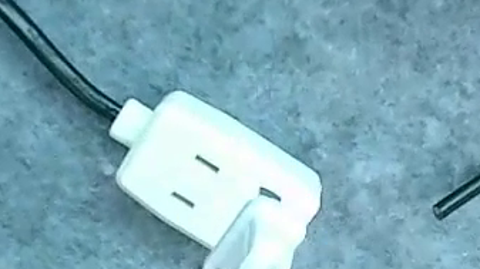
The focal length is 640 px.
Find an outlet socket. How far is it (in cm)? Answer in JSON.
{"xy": [201, 177], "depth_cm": 16.6}
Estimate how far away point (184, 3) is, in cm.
16.6
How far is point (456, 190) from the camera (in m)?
0.184
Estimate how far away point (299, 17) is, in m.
0.167
